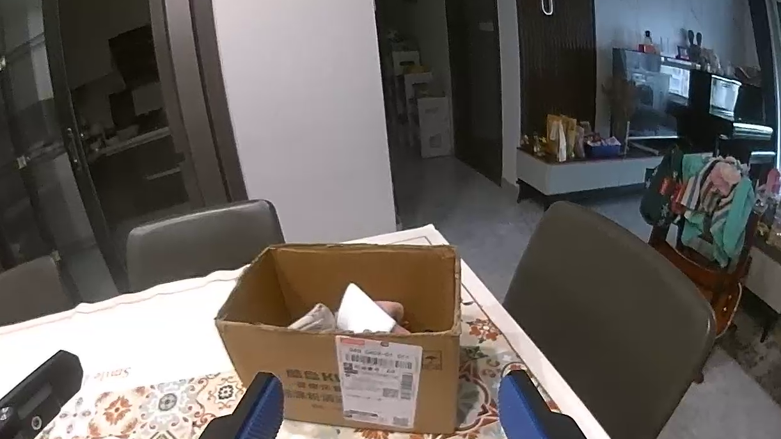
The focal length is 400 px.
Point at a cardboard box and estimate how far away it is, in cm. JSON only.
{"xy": [286, 280], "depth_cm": 48.0}
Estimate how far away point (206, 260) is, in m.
0.740
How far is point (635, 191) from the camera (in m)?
2.431
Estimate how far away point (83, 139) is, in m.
2.741
